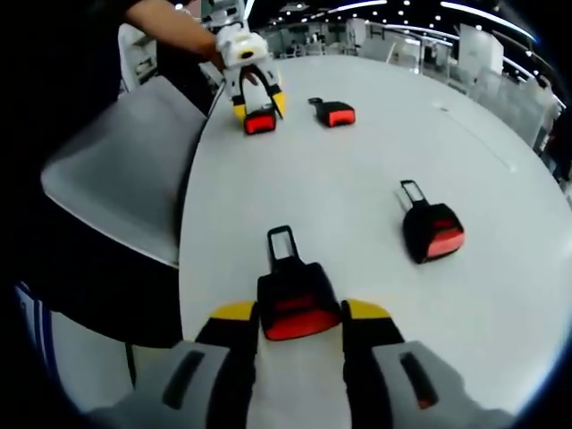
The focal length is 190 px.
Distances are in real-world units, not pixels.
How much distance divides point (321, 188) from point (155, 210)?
202mm

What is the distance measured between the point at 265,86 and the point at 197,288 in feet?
1.097

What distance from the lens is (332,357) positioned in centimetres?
10.2

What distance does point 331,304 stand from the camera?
0.350ft

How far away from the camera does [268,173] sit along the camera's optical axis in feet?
0.725

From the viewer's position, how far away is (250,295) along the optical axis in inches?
5.43

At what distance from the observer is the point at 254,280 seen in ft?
0.478

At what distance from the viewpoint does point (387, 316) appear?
78 mm

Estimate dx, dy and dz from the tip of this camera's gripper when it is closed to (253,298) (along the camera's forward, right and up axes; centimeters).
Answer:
(1.0, -3.5, 0.0)

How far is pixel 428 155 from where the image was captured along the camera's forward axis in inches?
8.20

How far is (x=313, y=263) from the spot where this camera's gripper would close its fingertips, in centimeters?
3.3

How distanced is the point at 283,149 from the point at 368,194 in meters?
0.132

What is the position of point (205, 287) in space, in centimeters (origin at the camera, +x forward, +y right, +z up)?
(14.6, -7.7, -6.0)

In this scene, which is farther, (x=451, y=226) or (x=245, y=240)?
(x=245, y=240)

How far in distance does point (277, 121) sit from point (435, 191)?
0.277 meters

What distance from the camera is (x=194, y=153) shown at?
33.5 cm

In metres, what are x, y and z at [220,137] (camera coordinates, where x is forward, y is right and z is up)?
(0.312, -0.136, 0.154)

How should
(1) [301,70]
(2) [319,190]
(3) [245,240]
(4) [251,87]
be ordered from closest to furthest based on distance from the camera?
(3) [245,240] → (2) [319,190] → (4) [251,87] → (1) [301,70]

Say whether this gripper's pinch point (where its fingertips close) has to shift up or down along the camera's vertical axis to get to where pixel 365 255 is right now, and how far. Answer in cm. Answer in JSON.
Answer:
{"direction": "up", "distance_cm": 3.2}

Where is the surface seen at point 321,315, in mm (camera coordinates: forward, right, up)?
(104, 18, -59)

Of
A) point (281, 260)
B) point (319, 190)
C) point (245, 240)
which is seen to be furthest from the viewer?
point (319, 190)

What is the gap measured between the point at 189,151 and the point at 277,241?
0.962 ft

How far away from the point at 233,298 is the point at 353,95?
478mm

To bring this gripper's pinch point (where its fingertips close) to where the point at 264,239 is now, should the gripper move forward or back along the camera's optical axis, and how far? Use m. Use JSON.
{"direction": "forward", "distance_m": 0.042}

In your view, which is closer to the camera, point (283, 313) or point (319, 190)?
point (283, 313)

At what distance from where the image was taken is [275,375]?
9.8 cm

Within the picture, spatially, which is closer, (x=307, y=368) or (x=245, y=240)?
(x=307, y=368)
